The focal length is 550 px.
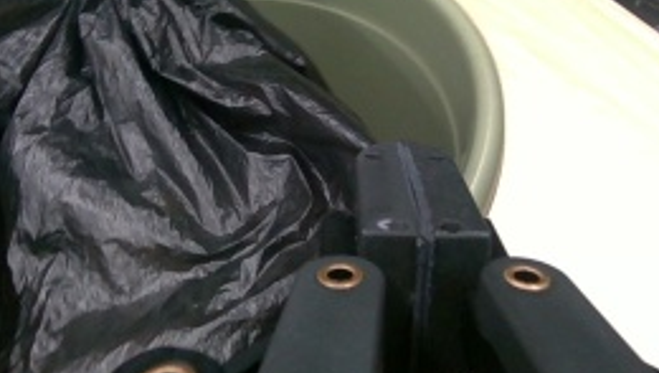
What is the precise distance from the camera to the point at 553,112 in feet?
1.390

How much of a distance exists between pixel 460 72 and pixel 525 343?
13.8cm

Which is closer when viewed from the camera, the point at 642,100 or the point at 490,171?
the point at 490,171

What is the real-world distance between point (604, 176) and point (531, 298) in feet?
1.168

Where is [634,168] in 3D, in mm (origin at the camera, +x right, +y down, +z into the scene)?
(217, -13, 384)

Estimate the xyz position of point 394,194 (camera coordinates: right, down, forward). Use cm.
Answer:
(1.1, 0.1, 9.1)

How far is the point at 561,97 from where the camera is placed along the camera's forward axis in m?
0.434

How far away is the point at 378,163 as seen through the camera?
109mm

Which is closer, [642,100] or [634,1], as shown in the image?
[642,100]

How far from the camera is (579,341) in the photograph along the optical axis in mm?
61

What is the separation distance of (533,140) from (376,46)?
0.713 feet

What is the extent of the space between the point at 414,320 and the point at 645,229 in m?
0.331

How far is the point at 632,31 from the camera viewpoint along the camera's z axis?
0.477 m

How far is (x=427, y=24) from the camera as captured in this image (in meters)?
0.204

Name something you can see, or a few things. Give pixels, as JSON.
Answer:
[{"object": "black bag", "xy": [59, 194]}]

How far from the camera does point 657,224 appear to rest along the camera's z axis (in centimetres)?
35.5

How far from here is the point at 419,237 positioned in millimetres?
80

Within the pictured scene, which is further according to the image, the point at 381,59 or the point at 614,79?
the point at 614,79
